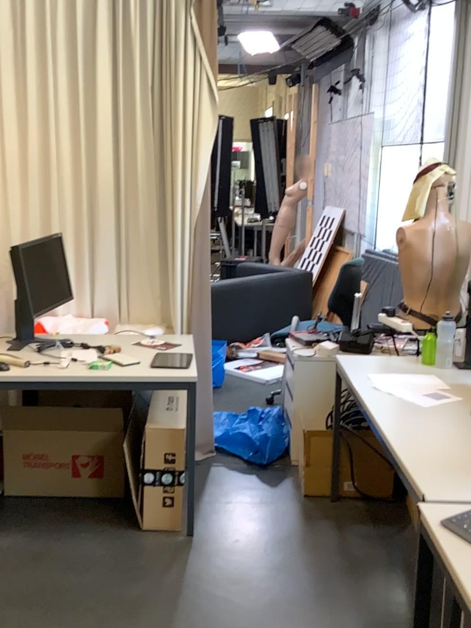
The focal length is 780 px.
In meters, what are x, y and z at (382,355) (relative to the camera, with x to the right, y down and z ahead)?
(0.72, 0.20, 3.84)

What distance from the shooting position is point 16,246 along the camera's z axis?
3.82m

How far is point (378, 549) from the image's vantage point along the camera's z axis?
331 centimetres

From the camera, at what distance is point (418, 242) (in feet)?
12.3

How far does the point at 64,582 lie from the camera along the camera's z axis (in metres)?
2.99

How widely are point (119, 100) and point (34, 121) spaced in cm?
46

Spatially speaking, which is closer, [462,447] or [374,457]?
[462,447]

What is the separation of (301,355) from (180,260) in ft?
2.77

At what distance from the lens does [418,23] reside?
490cm

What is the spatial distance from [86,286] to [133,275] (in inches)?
10.9

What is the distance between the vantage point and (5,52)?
3925mm

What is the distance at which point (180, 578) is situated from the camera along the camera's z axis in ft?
10.0

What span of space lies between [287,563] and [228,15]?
3240 mm

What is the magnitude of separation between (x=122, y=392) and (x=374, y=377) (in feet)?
3.65

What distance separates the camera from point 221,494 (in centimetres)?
384

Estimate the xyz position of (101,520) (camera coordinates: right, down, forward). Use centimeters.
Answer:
(-61, 94, 353)

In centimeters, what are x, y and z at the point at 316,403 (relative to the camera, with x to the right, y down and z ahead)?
(43, 48, 417)

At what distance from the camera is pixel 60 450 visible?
374 centimetres

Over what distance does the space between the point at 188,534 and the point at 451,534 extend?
171cm
